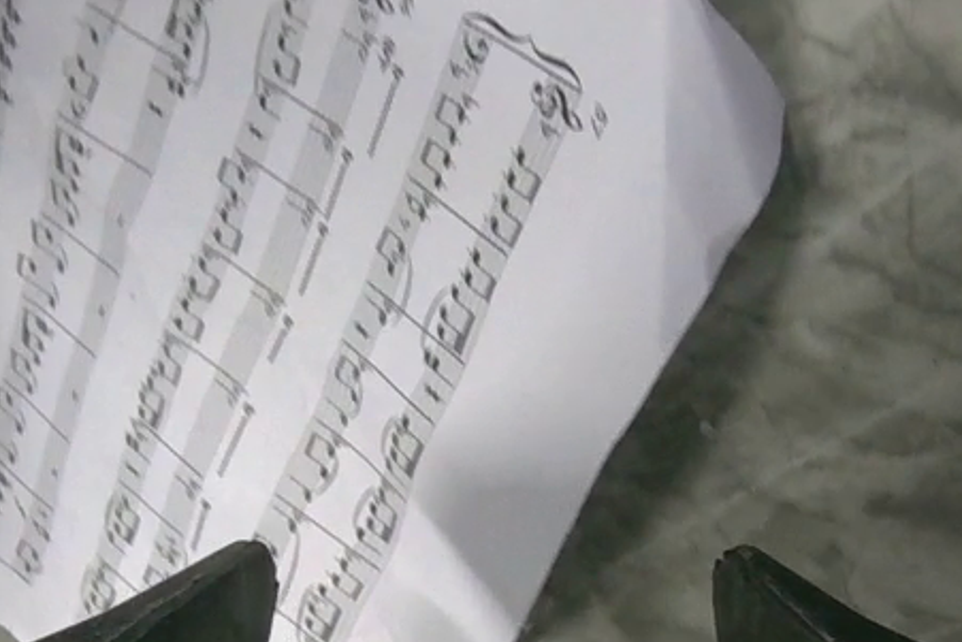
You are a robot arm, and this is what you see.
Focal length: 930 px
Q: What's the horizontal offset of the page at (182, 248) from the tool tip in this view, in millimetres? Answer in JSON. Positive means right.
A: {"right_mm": -68}
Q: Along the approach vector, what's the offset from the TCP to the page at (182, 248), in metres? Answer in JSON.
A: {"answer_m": 0.076}
